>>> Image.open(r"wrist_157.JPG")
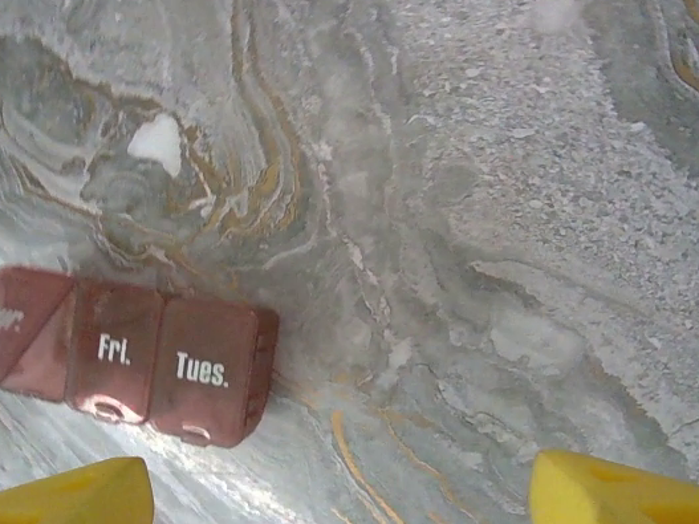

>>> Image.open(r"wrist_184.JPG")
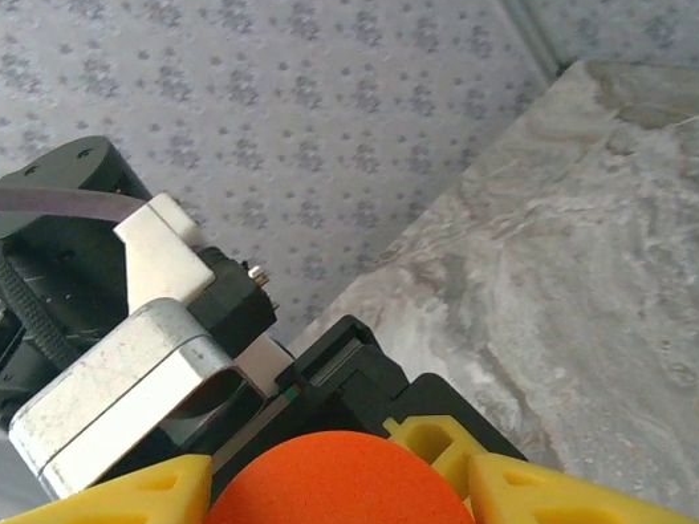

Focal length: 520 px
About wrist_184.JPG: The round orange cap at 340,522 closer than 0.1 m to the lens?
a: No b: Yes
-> b
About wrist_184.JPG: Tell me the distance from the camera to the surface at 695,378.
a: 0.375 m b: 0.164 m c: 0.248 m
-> a
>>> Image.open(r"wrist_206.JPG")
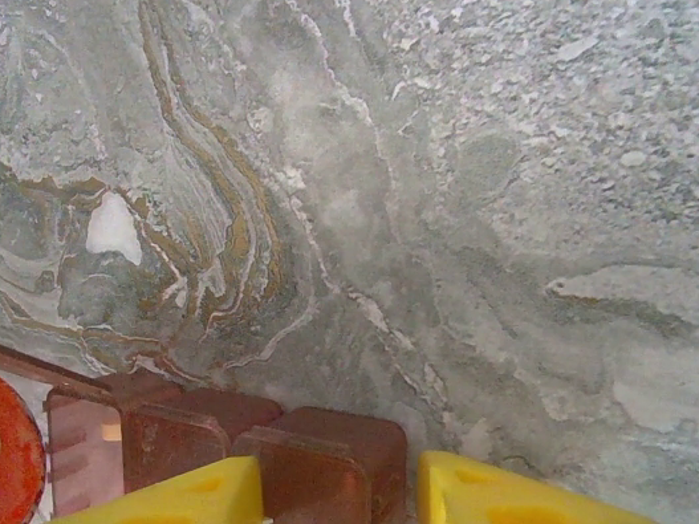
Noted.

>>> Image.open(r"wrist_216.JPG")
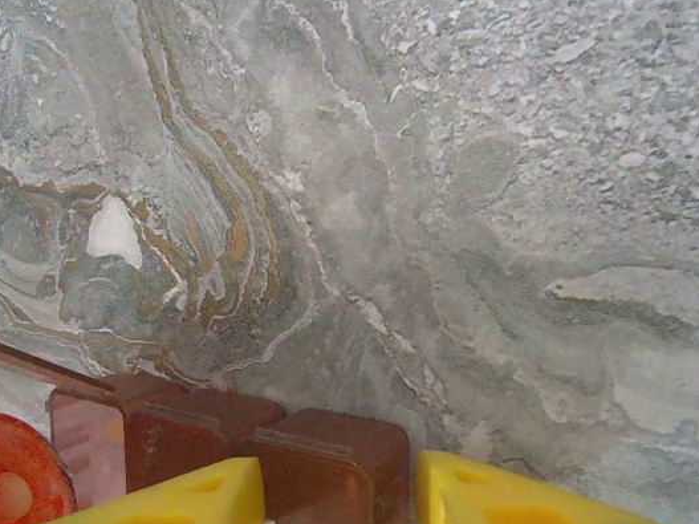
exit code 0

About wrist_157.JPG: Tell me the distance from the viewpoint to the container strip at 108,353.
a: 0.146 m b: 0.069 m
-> a
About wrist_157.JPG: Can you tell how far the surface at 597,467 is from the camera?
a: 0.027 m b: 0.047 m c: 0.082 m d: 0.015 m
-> c
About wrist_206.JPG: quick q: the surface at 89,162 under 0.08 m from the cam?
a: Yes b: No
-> b
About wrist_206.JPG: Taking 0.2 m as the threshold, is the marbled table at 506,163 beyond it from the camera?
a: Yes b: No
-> b
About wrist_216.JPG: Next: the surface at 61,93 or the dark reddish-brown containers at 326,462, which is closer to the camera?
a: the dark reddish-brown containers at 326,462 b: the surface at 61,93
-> a
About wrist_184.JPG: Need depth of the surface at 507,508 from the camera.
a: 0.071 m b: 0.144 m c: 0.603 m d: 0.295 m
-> a
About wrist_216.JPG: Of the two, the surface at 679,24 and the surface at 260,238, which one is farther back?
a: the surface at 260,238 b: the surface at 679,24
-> a
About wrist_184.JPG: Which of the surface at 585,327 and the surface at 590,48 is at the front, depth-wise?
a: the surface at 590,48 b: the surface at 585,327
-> b
